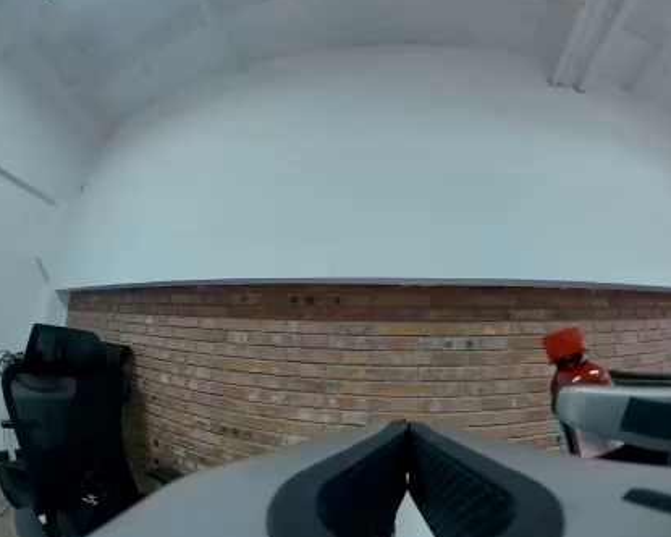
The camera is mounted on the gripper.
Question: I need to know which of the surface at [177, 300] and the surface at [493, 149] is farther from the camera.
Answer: The surface at [177, 300]

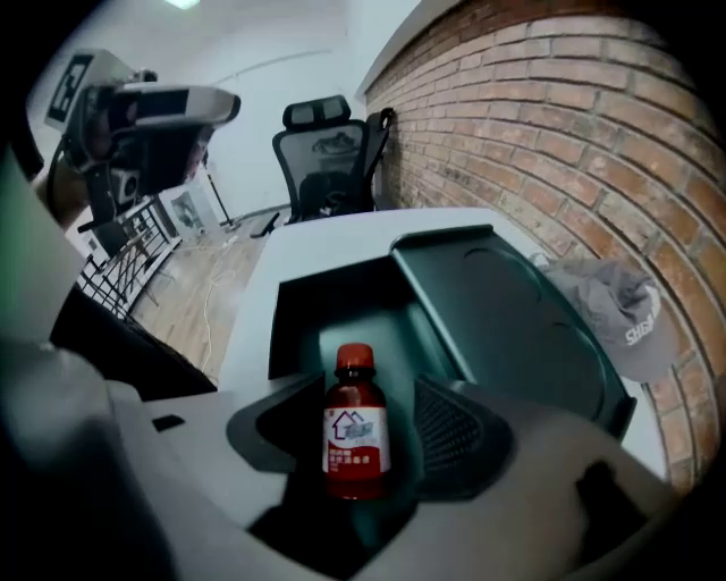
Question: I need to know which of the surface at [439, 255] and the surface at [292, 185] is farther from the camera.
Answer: The surface at [292, 185]

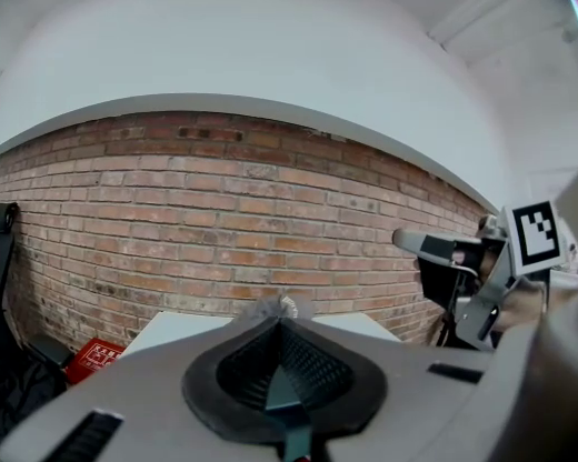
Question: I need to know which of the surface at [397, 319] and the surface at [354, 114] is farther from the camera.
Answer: The surface at [397, 319]

